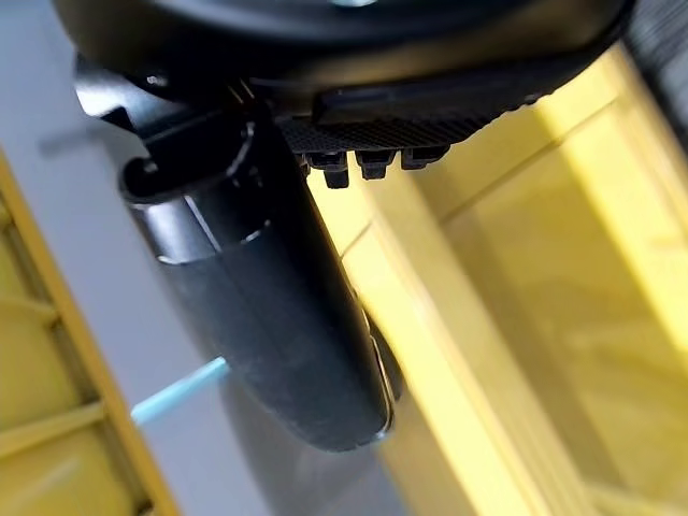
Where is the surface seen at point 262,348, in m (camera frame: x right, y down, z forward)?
(-0.018, 0.018, 0.071)

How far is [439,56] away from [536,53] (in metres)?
0.016

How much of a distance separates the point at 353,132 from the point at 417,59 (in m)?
0.020

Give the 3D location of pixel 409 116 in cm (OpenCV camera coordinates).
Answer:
(1.3, -3.0, 6.6)

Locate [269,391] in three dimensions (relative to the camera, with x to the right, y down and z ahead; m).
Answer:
(-0.019, 0.031, 0.081)

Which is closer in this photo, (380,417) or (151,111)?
(151,111)

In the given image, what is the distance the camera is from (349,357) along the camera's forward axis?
3.23 inches

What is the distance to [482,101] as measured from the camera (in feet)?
0.204

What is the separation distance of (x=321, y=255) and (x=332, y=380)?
3.5 cm

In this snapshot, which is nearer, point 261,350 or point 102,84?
point 102,84

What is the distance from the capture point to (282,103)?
0.054 meters

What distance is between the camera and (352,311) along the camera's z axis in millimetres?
80

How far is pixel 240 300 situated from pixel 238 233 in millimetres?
15

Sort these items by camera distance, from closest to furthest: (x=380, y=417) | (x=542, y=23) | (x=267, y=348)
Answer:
1. (x=542, y=23)
2. (x=267, y=348)
3. (x=380, y=417)

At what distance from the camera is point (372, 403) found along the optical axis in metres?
0.095

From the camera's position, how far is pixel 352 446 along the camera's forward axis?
4.14 inches

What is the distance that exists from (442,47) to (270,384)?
76 millimetres

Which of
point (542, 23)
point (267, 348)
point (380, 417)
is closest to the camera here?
point (542, 23)

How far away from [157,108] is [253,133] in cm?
1.5

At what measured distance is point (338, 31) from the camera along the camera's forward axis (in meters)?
0.045

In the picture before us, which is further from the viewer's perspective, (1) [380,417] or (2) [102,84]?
(1) [380,417]

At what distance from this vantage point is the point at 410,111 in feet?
0.208

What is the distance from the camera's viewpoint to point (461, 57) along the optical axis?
5.3 cm
